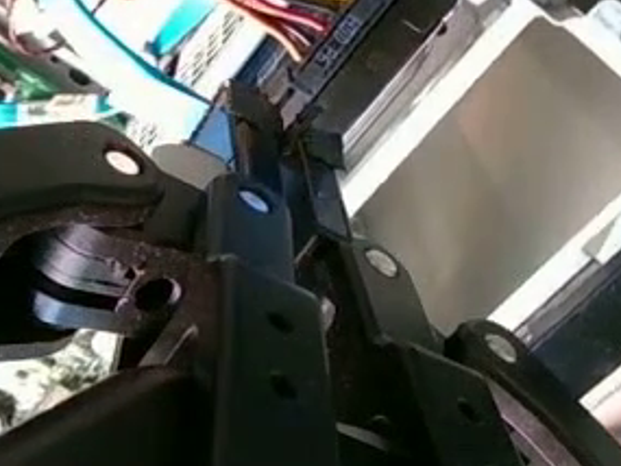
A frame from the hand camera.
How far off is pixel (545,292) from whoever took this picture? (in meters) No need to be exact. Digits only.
0.19

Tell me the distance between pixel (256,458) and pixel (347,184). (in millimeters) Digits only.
121

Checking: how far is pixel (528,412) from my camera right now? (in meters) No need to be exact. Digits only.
0.12

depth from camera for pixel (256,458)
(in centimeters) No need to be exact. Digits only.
7

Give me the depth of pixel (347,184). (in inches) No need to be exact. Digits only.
7

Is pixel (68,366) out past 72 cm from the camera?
no

